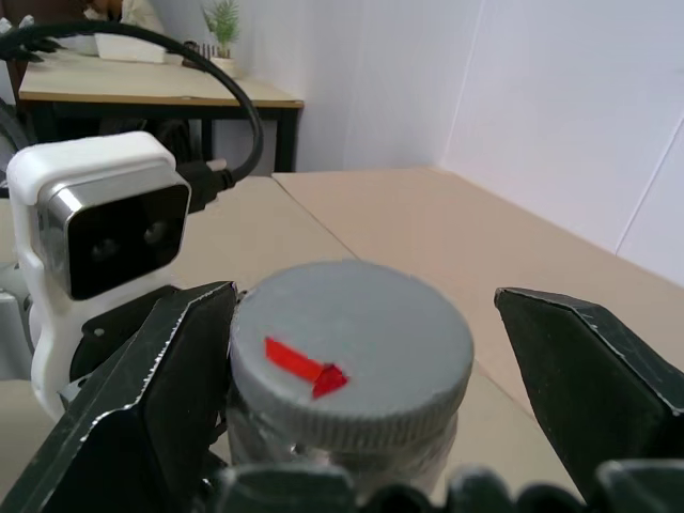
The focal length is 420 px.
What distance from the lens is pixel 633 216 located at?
2.213 ft

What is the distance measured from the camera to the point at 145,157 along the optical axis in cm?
13.6

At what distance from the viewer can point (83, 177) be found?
12.5cm

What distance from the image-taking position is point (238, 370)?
7.6 cm

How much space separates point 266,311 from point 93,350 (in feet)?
0.346

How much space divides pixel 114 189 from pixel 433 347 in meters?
0.102

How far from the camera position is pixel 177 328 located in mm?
68

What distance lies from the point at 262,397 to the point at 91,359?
4.60 inches

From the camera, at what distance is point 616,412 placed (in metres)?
0.064

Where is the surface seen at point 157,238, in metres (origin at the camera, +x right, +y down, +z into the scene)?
(-0.060, -0.005, 0.146)

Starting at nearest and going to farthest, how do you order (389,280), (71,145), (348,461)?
1. (348,461)
2. (389,280)
3. (71,145)

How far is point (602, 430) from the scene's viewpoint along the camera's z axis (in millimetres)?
67

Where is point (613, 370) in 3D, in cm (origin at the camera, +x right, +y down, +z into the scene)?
(4.4, 1.8, 6.4)

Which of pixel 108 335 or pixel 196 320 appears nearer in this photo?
pixel 196 320

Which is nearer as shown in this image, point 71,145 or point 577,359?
point 577,359

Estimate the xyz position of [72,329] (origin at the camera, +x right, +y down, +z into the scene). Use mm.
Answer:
(-93, 27, 150)

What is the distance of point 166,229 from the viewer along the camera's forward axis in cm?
14.7

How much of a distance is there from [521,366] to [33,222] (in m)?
0.138

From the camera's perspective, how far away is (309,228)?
23.63 inches

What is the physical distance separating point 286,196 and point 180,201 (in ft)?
1.858

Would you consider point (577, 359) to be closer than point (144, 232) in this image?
Yes

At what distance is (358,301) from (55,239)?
94 millimetres

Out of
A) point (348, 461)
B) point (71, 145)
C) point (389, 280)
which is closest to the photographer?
point (348, 461)
